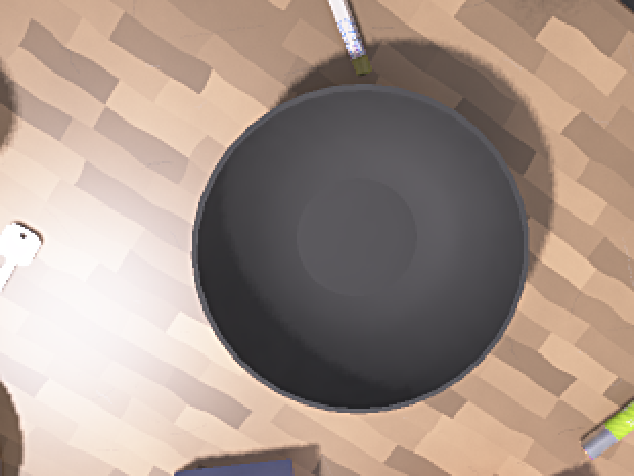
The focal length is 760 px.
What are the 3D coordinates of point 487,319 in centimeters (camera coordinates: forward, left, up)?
(42.7, -9.8, -4.7)

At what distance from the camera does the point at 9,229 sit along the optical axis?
45.5 centimetres

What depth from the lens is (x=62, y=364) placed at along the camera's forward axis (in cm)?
47.7

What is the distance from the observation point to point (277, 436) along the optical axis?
487 millimetres

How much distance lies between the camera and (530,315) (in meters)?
0.470

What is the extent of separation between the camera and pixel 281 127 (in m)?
0.415

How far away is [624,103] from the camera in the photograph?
0.443 metres

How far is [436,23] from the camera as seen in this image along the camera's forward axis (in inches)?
17.12

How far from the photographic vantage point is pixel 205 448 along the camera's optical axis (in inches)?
19.23
